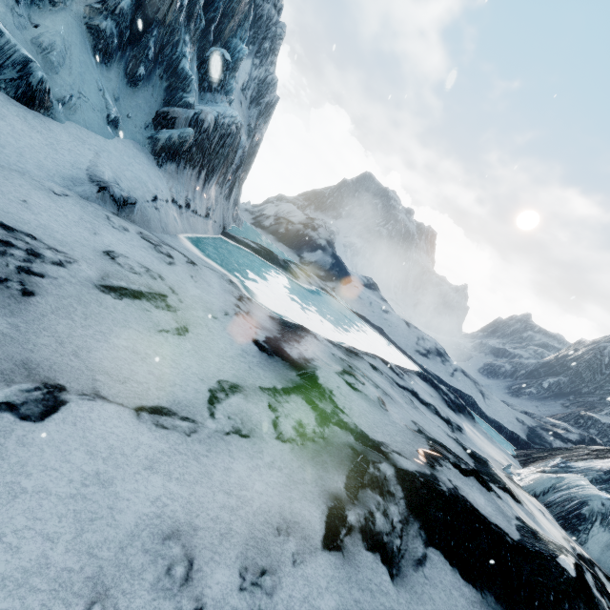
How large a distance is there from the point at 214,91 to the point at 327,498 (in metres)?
18.8

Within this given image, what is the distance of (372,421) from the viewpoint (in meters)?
6.39

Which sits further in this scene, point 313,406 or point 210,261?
point 210,261

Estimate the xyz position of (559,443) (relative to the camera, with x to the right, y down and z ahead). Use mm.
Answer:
(25300, 13761, 30266)

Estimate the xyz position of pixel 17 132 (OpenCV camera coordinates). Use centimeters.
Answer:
(-669, -403, 711)

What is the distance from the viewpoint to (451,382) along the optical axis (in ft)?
108

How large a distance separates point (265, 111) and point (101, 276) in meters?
27.9

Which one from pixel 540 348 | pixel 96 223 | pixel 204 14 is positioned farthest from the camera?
pixel 540 348

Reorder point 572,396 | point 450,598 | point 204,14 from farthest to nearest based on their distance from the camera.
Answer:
point 572,396, point 204,14, point 450,598

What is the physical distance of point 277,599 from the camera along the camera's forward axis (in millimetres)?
2666

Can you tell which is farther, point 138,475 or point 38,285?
point 38,285

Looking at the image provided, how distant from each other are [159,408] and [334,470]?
2.65m

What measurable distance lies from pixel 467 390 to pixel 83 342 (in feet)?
121

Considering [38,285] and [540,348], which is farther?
[540,348]

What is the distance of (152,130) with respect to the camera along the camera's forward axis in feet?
40.9

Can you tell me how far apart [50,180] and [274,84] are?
27.0 m

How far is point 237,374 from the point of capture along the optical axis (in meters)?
5.51

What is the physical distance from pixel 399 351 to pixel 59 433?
29.5 m

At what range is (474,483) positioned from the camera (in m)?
6.18

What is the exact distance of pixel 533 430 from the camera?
3156cm

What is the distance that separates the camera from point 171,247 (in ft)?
30.2

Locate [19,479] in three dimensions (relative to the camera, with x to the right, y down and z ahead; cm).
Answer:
(-208, 127, 222)

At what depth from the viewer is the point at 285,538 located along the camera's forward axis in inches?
126
